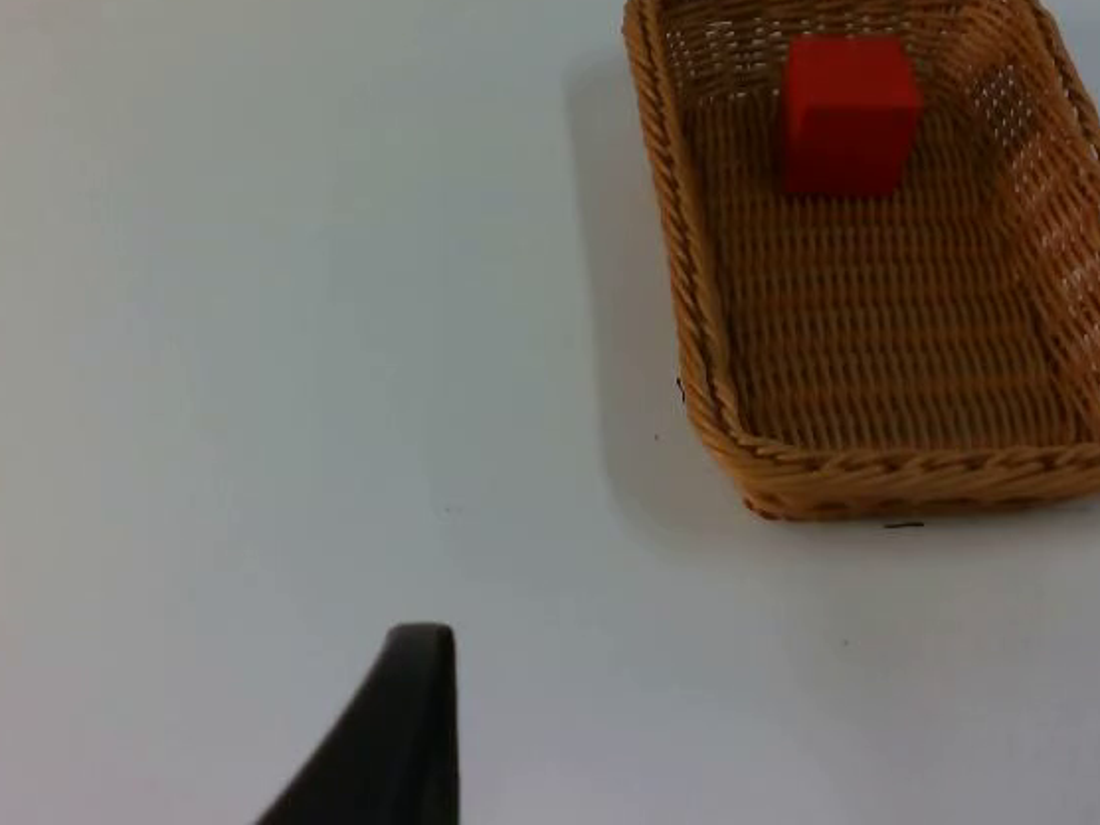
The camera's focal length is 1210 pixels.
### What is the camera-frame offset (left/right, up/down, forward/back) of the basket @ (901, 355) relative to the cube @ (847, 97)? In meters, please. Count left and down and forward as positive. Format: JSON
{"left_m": -0.016, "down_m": 0.107, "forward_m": -0.019}

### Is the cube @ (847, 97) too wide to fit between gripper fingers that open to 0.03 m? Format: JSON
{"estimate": true}

